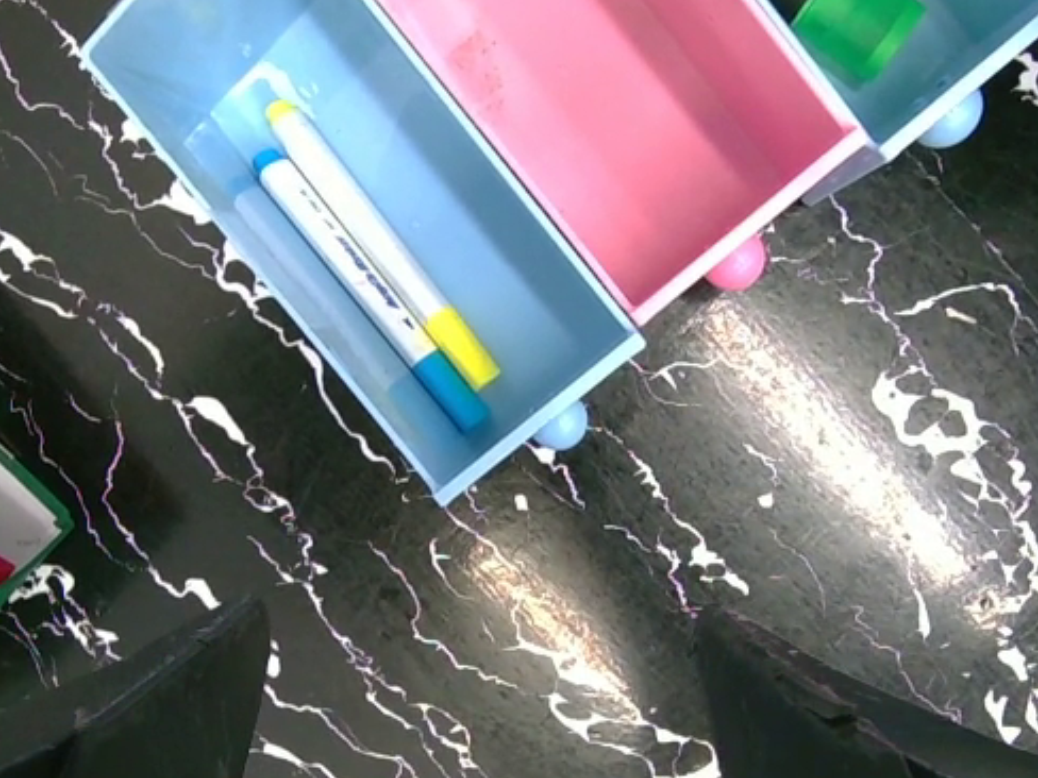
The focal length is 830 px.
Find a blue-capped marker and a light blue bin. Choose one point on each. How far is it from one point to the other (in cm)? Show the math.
Blue-capped marker: pixel (281, 179), depth ≈ 29.0 cm
Light blue bin: pixel (190, 62), depth ≈ 27.0 cm
Gap in the image plane ≈ 4.0 cm
Depth gap = 29.0 - 27.0 = 2.0 cm
Distance = √(gap in the image plane² + depth gap²) = √(4.0² + 2.0²) = 4.5 cm
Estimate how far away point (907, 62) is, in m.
0.271
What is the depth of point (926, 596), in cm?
30.6
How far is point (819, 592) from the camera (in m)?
0.310
